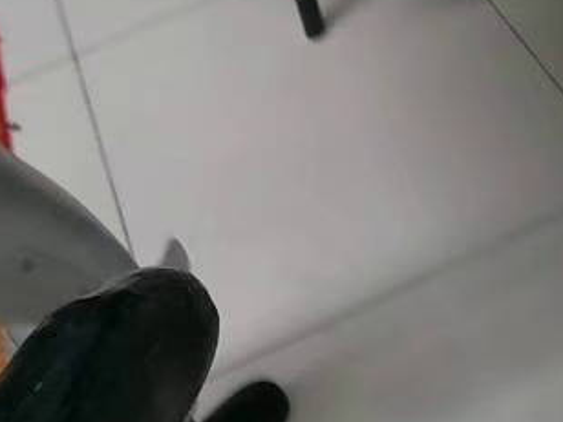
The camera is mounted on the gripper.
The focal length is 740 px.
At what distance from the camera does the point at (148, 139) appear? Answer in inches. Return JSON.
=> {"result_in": 37.0}
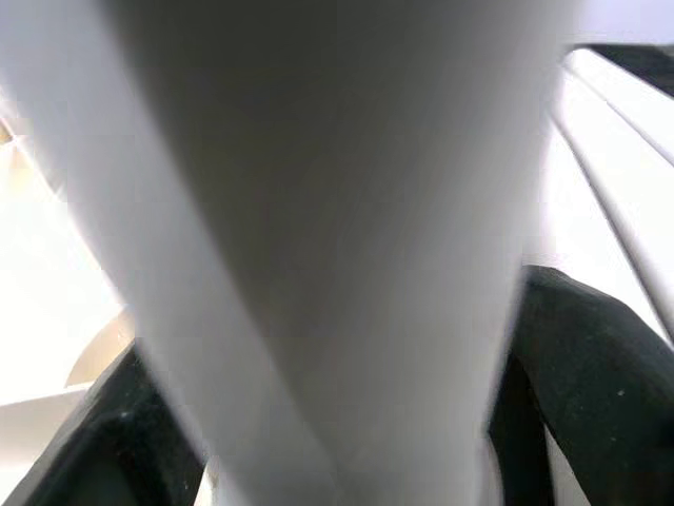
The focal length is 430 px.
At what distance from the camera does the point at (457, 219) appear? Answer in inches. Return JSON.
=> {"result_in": 2.5}
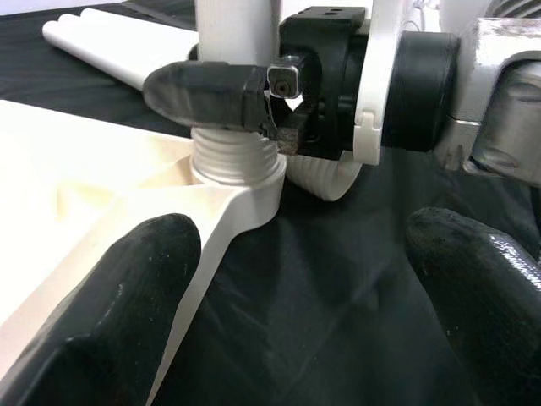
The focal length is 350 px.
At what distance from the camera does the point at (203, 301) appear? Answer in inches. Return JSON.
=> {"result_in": 6.6}
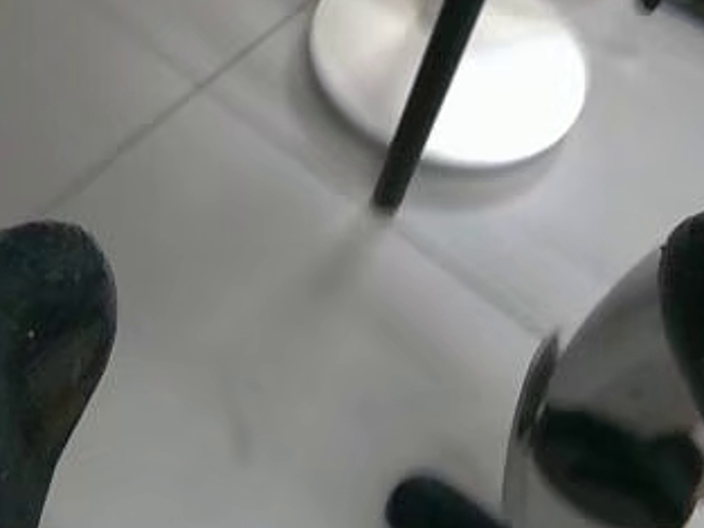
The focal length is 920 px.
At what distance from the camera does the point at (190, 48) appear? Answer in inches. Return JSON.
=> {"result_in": 37.9}
